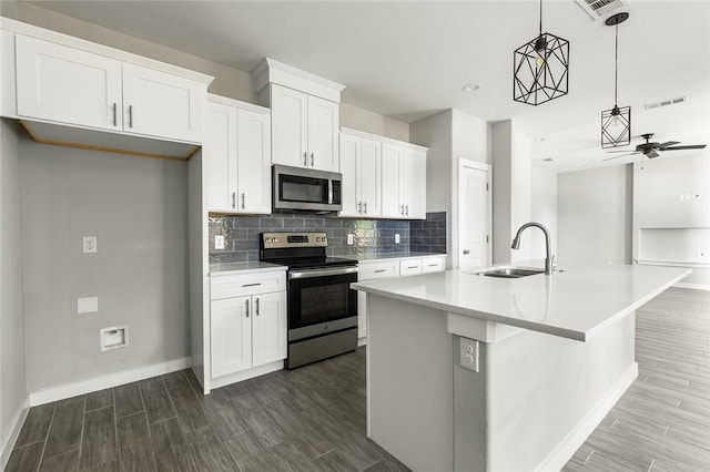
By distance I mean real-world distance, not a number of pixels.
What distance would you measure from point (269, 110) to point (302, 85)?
465mm

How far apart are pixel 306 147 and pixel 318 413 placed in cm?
234

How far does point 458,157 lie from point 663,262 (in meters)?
6.26

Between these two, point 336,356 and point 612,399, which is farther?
point 336,356

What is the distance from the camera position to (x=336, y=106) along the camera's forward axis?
3.51m

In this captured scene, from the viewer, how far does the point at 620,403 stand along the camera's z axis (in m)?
2.33

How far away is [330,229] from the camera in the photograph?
3.87 meters

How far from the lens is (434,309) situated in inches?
60.8

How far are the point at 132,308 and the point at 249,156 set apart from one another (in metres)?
1.57

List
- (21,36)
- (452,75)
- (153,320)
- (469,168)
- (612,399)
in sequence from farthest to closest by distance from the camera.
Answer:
(469,168) > (452,75) > (153,320) > (612,399) > (21,36)

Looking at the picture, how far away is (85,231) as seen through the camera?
2486 millimetres

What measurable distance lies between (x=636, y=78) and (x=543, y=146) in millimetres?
2925

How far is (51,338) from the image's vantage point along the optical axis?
2.36 meters

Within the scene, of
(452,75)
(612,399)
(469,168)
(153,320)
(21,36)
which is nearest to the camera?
(21,36)

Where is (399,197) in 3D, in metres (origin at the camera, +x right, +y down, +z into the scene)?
(0.57, -0.49, 4.23)

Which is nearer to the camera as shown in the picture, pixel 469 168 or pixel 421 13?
pixel 421 13

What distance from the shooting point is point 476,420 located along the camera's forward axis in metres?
1.34

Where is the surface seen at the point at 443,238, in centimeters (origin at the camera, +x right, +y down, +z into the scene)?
(116, 4, 435)

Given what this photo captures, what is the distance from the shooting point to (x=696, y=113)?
14.8 ft

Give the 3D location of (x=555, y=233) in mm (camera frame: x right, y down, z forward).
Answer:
(5327, -74, 8820)

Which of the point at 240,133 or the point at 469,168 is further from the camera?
the point at 469,168

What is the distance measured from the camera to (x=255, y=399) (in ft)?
7.89

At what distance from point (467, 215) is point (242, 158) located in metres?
2.94
